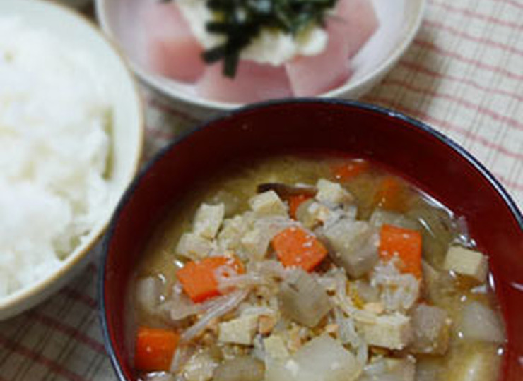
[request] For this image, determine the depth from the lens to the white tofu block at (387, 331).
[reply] 28.2 cm
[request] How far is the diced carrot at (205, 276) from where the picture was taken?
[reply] 30.0 cm
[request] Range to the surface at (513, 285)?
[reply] 29.7 cm
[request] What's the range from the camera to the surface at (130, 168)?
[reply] 34.3 cm
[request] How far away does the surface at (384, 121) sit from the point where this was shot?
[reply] 31.5 cm
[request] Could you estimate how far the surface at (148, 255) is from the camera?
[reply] 32.0 cm
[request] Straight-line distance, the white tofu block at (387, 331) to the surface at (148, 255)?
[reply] 8.2 cm
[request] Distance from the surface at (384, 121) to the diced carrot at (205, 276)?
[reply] 7.3 cm
